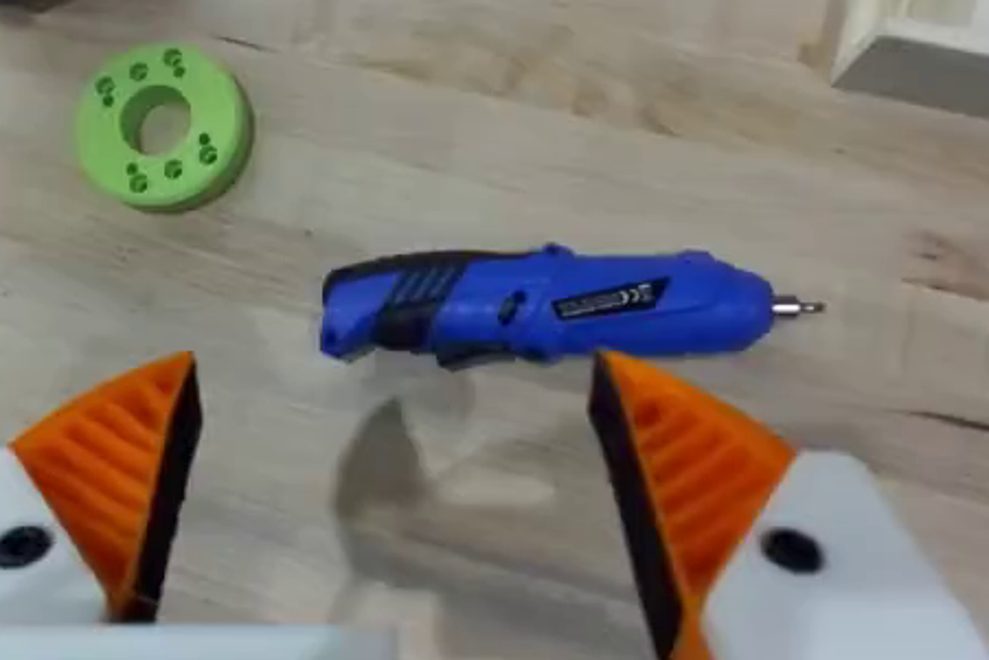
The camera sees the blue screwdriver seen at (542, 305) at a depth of 13.9 inches.
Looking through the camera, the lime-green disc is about 15.9 inches away.
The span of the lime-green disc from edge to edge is 3.5 inches.
